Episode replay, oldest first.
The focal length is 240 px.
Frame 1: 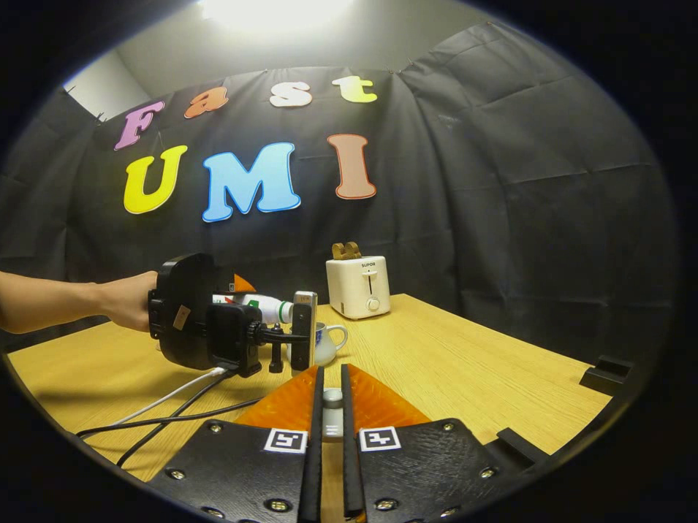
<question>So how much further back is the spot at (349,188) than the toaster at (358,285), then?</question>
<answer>265 mm.</answer>
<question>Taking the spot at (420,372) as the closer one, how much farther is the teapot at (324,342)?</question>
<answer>54 mm.</answer>
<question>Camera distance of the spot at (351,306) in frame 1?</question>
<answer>558 mm.</answer>
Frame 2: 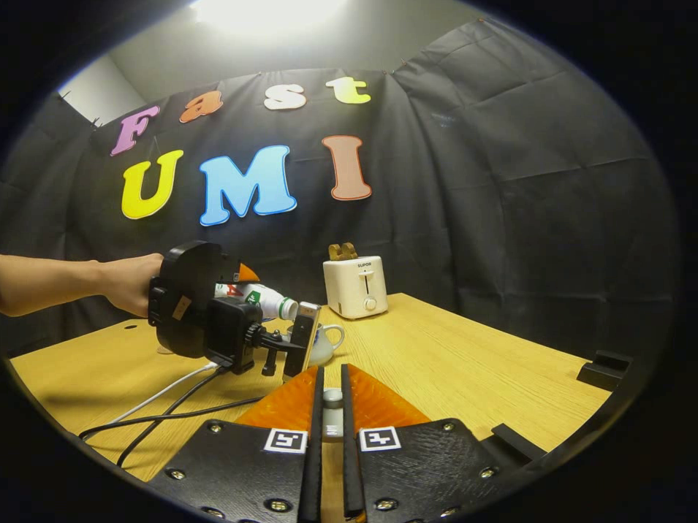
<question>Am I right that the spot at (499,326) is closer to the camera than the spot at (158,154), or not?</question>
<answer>Yes.</answer>
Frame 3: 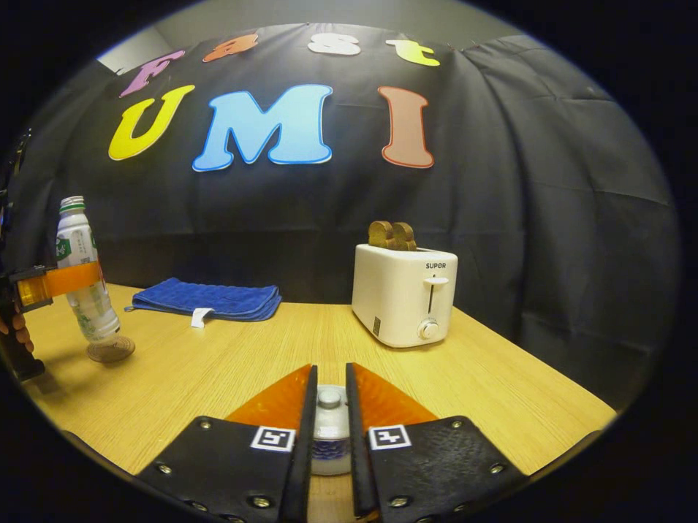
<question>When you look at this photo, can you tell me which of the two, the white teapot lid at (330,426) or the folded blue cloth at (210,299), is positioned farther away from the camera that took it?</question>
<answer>The folded blue cloth.</answer>
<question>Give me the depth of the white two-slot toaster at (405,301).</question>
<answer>319 mm.</answer>
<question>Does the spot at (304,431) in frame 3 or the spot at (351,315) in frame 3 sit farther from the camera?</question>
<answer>The spot at (351,315) in frame 3.</answer>
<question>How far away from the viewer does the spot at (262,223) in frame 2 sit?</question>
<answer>751 mm.</answer>
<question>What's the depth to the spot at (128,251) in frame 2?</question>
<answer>608 mm.</answer>
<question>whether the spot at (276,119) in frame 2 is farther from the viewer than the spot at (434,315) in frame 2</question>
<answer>Yes.</answer>
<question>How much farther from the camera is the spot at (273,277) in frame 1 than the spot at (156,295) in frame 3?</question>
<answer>362 mm.</answer>
